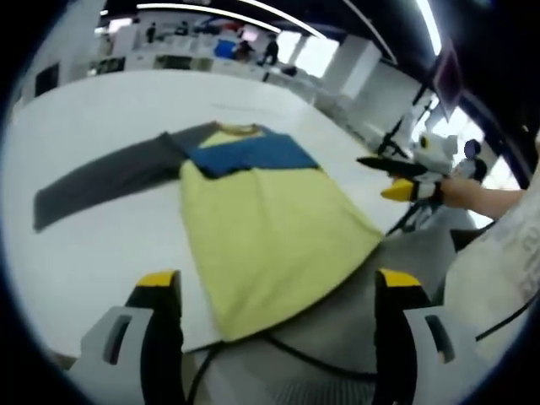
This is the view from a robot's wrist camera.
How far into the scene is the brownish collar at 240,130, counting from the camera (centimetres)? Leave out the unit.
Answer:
43
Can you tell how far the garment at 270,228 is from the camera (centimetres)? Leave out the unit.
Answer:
26
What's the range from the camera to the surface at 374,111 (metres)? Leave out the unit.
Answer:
4.15
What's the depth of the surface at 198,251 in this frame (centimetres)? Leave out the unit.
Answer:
19
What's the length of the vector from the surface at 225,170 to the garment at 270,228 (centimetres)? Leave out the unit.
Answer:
13
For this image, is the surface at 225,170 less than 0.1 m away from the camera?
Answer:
No
